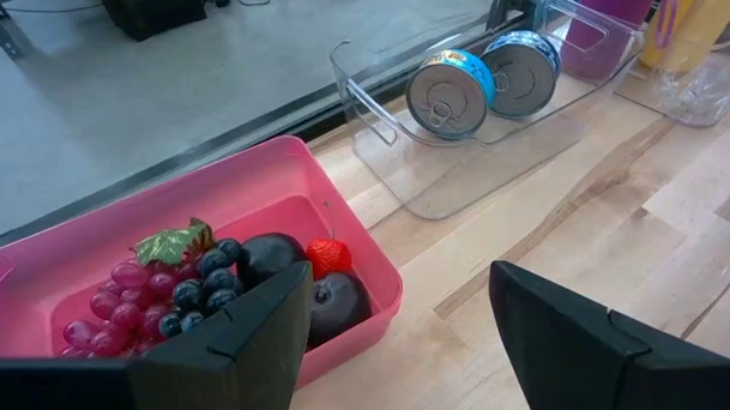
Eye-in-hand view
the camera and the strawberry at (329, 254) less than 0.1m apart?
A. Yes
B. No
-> B
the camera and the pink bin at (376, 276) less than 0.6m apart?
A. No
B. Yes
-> B
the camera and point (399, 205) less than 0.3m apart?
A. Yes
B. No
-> B
